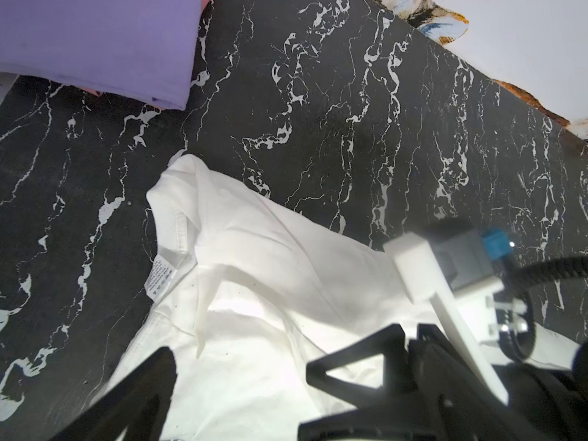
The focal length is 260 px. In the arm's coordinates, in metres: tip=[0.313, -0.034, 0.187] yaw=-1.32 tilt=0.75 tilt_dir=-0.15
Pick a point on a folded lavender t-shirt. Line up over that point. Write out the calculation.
Folded lavender t-shirt: at (73, 42)
Spot straight below the gripper: (244, 309)
Offset right in the image ≈ -0.151 m
Offset up in the image ≈ 0.208 m
Image right, in the arm's axes = (cos(yaw), sin(yaw)) = (cos(-1.32), sin(-1.32)) = (0.248, -0.969)
Image up, in the arm's axes = (-sin(yaw), cos(yaw)) = (0.969, 0.248)
Move = offset right · image right + offset up · image up = -0.151 · (0.248, -0.969) + 0.208 · (0.969, 0.248) = (0.164, 0.198) m
Target = tip + move = (0.313, -0.034) + (0.164, 0.198) = (0.477, 0.164) m
Length of the move = √(0.164² + 0.198²) = 0.257 m
Lined up before moving (within 0.02 m)? 0.257 ≥ 0.02, so no
